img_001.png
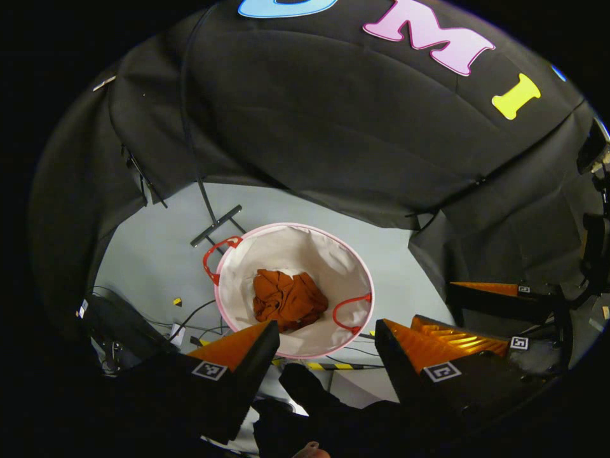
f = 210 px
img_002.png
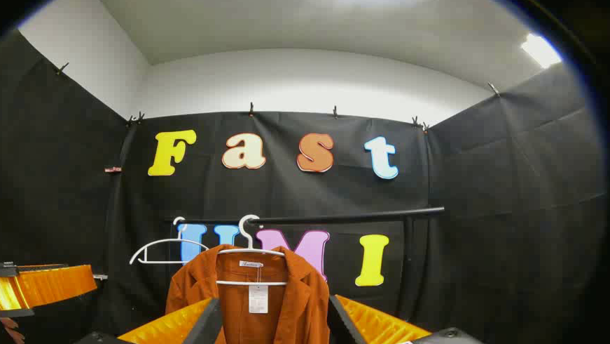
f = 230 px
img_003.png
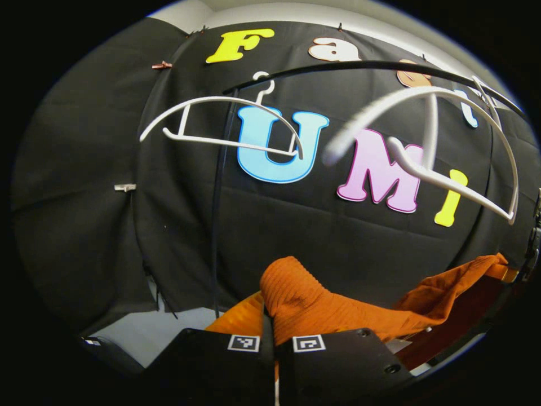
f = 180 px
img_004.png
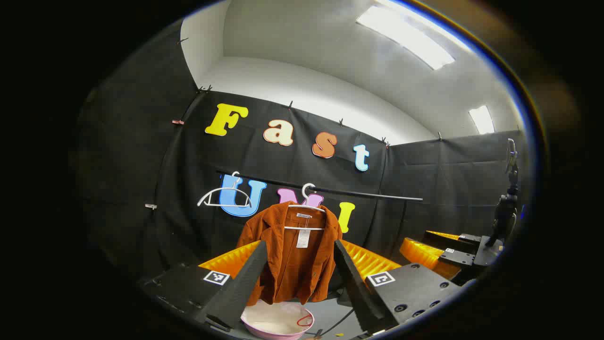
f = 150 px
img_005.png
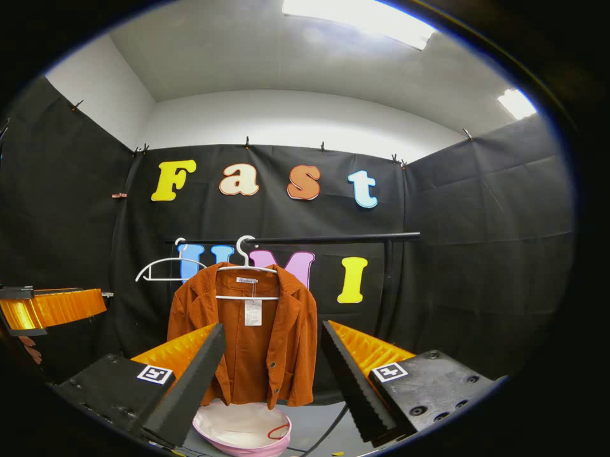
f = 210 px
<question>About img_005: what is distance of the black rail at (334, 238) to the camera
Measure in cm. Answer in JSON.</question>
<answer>{"result_cm": 42.1}</answer>
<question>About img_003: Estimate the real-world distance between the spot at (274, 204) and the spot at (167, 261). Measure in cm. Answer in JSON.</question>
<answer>{"result_cm": 71.7}</answer>
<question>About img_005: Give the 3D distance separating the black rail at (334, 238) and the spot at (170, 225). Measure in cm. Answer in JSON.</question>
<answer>{"result_cm": 97.0}</answer>
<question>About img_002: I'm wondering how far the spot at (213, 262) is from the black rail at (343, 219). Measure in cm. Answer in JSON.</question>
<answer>{"result_cm": 31.0}</answer>
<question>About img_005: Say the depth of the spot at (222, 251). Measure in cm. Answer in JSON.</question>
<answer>{"result_cm": 98.1}</answer>
